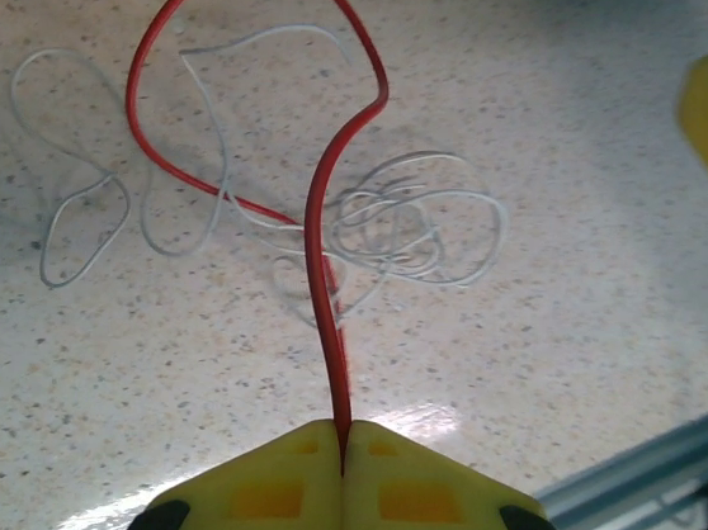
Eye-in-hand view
- Depth reading at pixel (585, 61)?
A) 0.318 metres B) 0.104 metres C) 0.181 metres D) 0.059 metres
- A
- What's the straight distance from pixel (547, 5) over to pixel (499, 213)?
A) 0.136 metres B) 0.231 metres C) 0.393 metres
- A
- Range to pixel (547, 5)?
A) 0.307 metres B) 0.205 metres
- A
- Looking at this photo, what's the depth of pixel (70, 350)?
A) 0.078 metres B) 0.048 metres C) 0.126 metres D) 0.203 metres
- D
